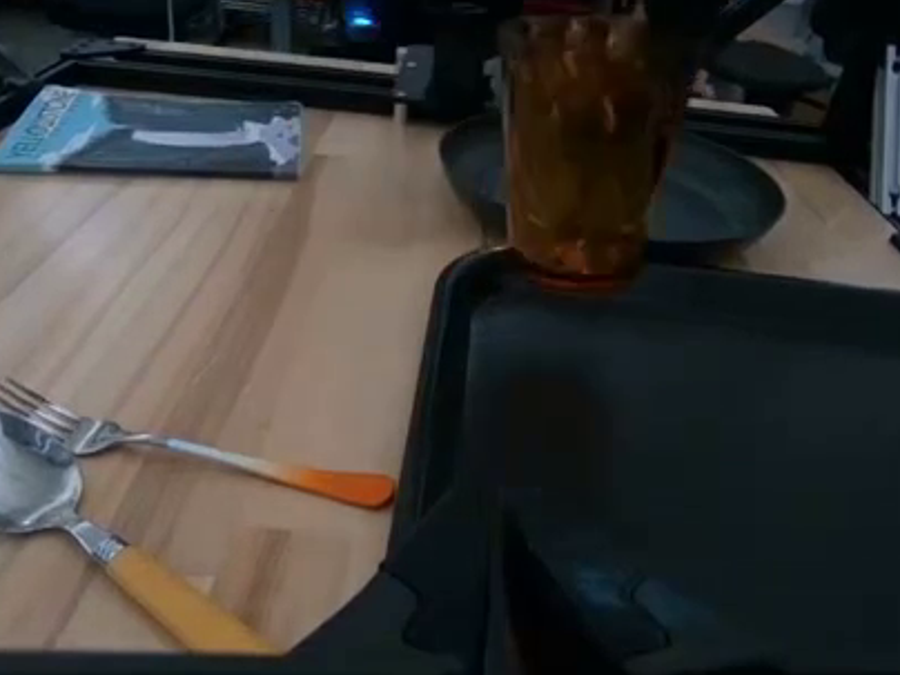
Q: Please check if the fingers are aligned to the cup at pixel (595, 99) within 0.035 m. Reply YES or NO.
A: NO
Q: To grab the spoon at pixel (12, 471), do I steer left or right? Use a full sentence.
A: For alignment with the spoon at pixel (12, 471), the direction of travel is left.
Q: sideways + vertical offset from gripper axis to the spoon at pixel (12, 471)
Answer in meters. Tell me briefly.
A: It's 0.17 m left and 0.06 m down.
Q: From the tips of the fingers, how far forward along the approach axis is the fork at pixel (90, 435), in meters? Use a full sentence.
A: In the gripper's forward direction, the gap from the tips to the fork at pixel (90, 435) measures 0.18 m.
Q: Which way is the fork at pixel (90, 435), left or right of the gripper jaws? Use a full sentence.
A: To line up with the fork at pixel (90, 435), the gripper must shift left.
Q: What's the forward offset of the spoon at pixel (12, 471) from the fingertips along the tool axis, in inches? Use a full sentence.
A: Measured along the approach axis, the fingertips are short of the spoon at pixel (12, 471) by 5 in.
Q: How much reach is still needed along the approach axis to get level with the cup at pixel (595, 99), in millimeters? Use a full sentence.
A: The approach depth from the fingertips to the cup at pixel (595, 99) is about 213 mm.
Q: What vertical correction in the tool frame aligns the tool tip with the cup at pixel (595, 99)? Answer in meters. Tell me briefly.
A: You'd move 0.07 m up.
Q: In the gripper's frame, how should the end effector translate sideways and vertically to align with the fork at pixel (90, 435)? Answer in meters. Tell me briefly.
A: It's 0.16 m left and 0.06 m down.
